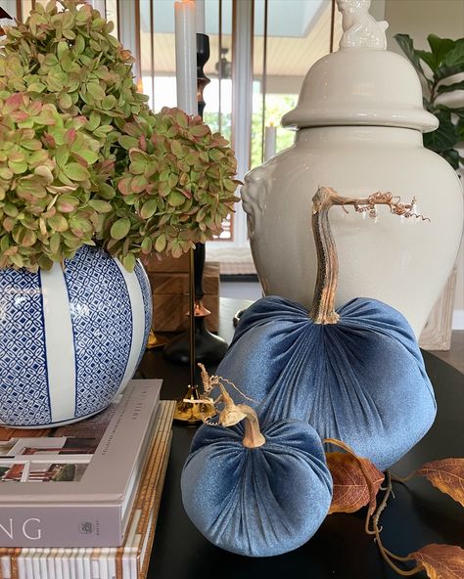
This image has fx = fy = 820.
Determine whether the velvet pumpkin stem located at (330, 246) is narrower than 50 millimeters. no
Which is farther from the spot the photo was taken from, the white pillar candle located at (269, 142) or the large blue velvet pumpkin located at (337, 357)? the white pillar candle
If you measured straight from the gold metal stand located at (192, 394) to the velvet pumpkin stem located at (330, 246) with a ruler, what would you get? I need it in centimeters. 21.3 centimeters
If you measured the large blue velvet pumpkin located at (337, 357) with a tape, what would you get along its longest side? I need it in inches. 8.1 inches
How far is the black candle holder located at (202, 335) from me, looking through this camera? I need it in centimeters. 94.6 centimeters
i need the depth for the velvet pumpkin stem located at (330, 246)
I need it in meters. 0.656 meters
